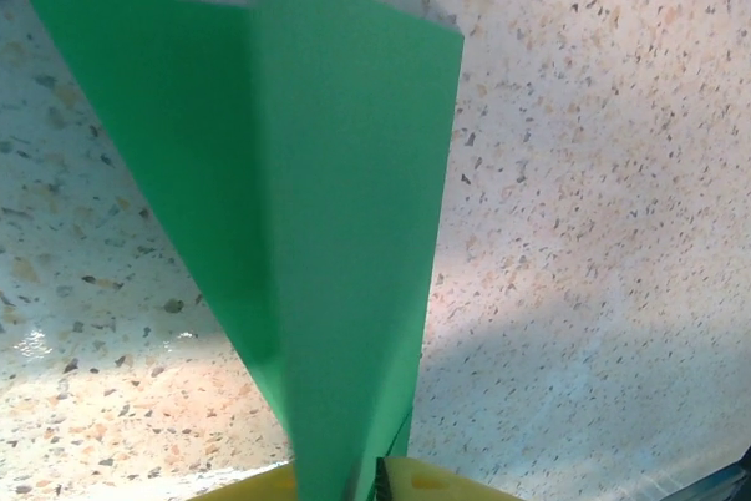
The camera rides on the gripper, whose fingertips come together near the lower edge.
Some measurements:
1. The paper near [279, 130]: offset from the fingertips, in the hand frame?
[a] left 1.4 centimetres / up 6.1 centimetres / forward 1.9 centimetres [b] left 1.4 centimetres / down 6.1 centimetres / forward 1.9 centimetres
[a] left 1.4 centimetres / up 6.1 centimetres / forward 1.9 centimetres
